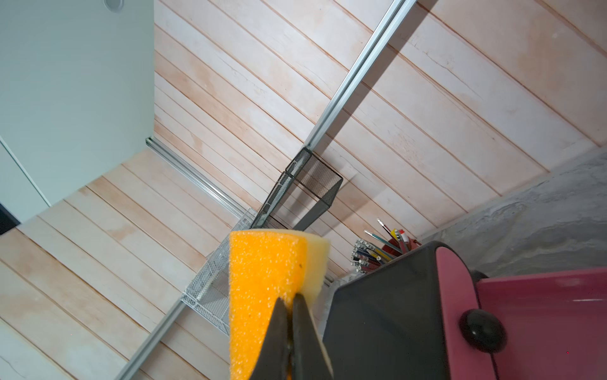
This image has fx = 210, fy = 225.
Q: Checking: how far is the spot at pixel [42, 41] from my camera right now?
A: The range from the camera to the spot at pixel [42, 41] is 45.9 centimetres.
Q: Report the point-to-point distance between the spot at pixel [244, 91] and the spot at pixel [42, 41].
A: A straight line from the spot at pixel [244, 91] to the spot at pixel [42, 41] would be 43.7 centimetres long.
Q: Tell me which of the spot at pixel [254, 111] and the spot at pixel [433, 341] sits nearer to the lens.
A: In this photo, of the spot at pixel [254, 111] and the spot at pixel [433, 341], the one closer to the camera is the spot at pixel [433, 341].
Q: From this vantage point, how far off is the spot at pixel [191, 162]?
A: The z-distance from the camera to the spot at pixel [191, 162] is 92.4 centimetres.
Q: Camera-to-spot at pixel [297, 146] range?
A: Measured from the camera, the spot at pixel [297, 146] is 64.2 centimetres away.
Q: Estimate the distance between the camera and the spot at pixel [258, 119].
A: The spot at pixel [258, 119] sits 65.4 centimetres from the camera.
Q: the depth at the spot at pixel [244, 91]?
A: The camera sees the spot at pixel [244, 91] at a depth of 62.4 centimetres.
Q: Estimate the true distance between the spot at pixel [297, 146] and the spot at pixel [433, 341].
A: The estimated distance from the spot at pixel [433, 341] to the spot at pixel [297, 146] is 52.9 centimetres.
